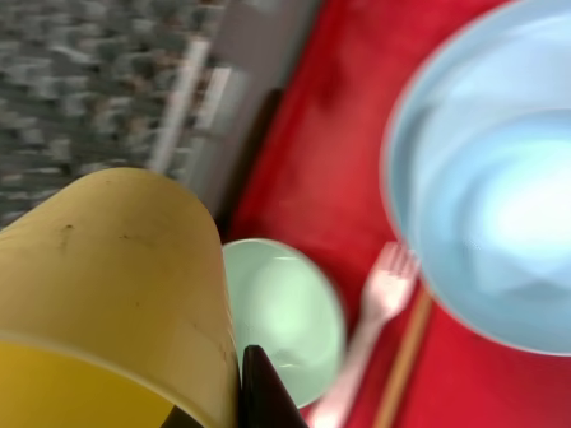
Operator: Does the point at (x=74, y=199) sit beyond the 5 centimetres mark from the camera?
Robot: yes
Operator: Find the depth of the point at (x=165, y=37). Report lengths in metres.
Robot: about 0.353 metres
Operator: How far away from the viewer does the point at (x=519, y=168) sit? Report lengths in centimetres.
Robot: about 25.7 centimetres
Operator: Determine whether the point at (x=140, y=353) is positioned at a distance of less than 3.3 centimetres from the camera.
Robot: no
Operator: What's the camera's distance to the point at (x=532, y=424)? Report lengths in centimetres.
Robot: about 26.2 centimetres
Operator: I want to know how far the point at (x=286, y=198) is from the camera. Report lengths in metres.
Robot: about 0.323 metres
